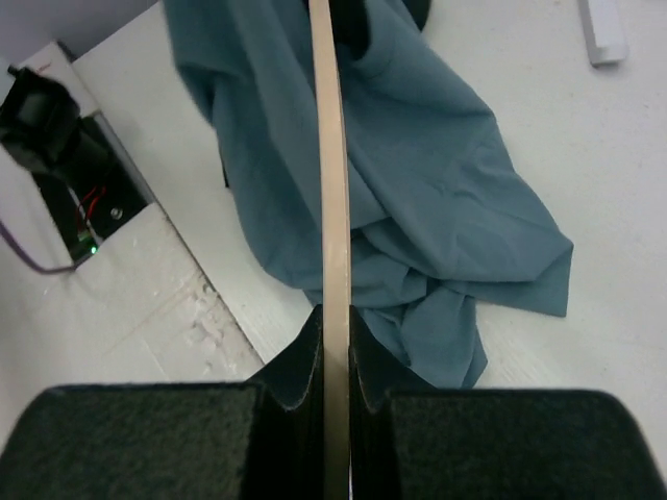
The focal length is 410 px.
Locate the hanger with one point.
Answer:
(328, 156)

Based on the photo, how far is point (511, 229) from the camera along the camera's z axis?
37.6cm

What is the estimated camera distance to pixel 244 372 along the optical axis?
408mm

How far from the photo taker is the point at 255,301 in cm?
43.8

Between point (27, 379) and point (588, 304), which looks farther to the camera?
point (27, 379)

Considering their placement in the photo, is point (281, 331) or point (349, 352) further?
point (281, 331)

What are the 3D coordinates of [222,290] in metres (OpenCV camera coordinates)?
(-0.131, 0.037, 0.450)

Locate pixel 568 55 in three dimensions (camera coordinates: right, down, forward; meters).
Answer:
(0.264, -0.234, 0.472)

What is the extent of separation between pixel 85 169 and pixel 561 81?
56.7 centimetres

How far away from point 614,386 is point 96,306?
0.535m

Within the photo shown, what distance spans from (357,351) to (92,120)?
63.5cm

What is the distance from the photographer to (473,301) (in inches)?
15.00

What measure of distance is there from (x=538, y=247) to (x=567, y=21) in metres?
0.314

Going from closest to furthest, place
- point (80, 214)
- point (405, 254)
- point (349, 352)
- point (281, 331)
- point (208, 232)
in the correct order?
point (349, 352) < point (405, 254) < point (281, 331) < point (208, 232) < point (80, 214)

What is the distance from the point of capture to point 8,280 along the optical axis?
0.509 meters

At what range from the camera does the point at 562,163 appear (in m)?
0.428

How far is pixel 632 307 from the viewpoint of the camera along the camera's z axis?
0.367m

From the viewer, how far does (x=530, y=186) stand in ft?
1.395
